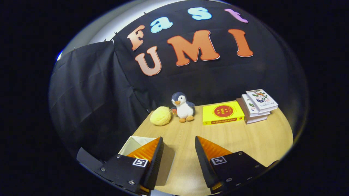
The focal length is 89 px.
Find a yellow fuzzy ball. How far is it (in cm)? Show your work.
Location: (161, 115)
Edges: (150, 115), (172, 115)
Span in pixels = 172 − 150 = 22 px
Real span ≈ 15.8 cm
Depth = focal length × real span / span in pixels = 89 × 15.8 / 22 = 63.9 cm
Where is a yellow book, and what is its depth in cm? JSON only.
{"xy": [222, 113], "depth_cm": 51.4}
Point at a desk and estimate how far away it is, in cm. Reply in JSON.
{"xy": [239, 138], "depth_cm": 33.4}
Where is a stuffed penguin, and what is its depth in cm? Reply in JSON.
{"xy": [183, 107], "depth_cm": 59.7}
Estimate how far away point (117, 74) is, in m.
0.937
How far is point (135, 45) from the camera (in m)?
0.733
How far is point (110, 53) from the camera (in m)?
0.788
